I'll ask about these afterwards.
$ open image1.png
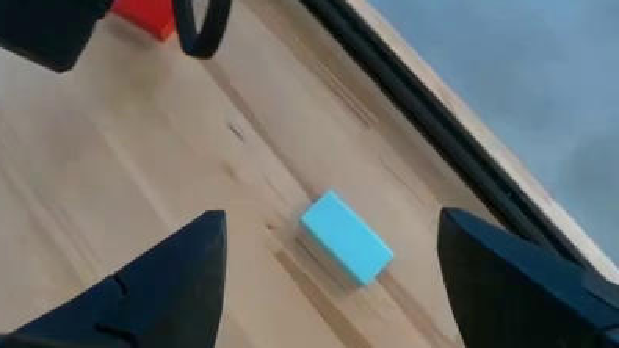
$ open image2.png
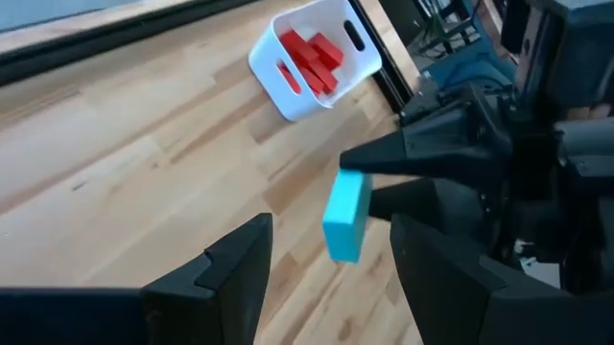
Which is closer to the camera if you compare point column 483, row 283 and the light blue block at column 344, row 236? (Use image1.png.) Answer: point column 483, row 283
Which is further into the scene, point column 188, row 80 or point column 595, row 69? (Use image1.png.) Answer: point column 595, row 69
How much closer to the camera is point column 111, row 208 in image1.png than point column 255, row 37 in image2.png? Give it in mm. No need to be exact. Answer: 136
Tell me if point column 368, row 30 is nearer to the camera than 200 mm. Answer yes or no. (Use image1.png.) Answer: no
